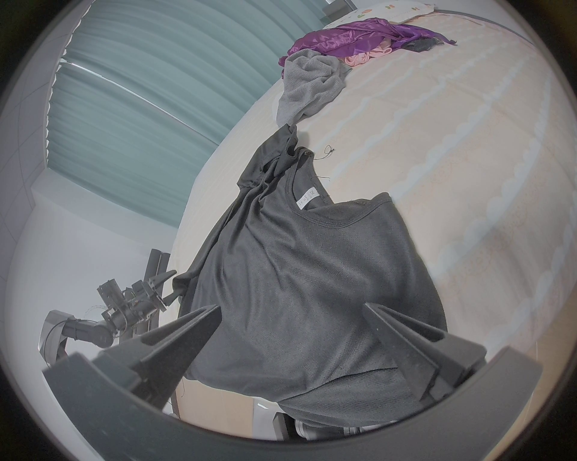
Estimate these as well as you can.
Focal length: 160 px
From where the picture was taken, the point at 315,247 is about 6.4 inches away.
The z-distance from the camera to the point at 271,185 is 10.5 inches.
The camera's distance to the point at 284,162 comes out to 9.4 inches.
Depth-wise, of the point at 161,168 and the point at 218,121, the nearer is the point at 218,121.
Comparing the point at 299,167 with the point at 355,213, the nearer to the camera is the point at 355,213.
In the real scene, the point at 161,168 and the point at 218,121 are separated by 35.0 inches, point to point.
The distance from the point at 315,247 to the point at 271,185 is 6.1 inches.
The direct distance between the point at 284,162 and the point at 355,213 works out to 6.0 inches.
